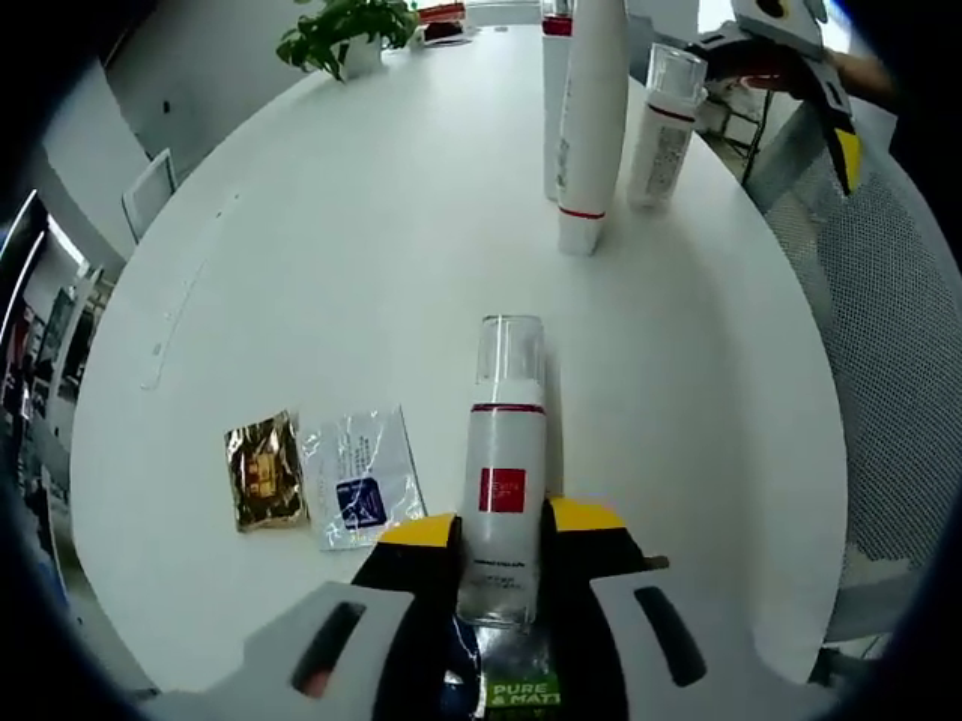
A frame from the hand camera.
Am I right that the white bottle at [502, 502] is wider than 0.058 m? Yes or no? No.
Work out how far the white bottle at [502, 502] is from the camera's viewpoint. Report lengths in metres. 0.095
